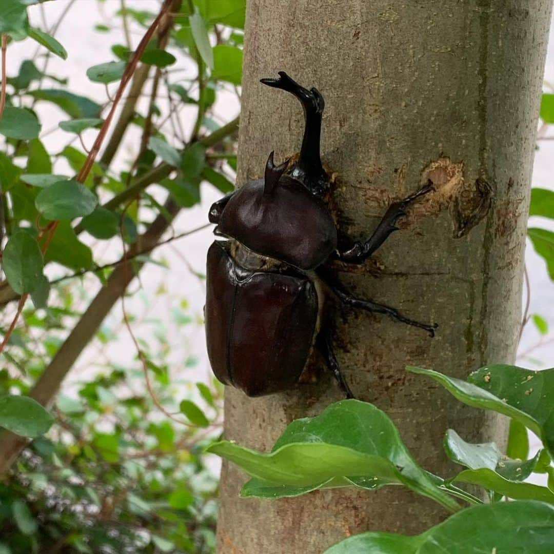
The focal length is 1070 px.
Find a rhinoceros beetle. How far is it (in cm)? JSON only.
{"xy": [282, 266], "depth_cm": 22.5}
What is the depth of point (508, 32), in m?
0.190
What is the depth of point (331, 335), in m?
0.205
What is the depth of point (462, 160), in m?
0.193
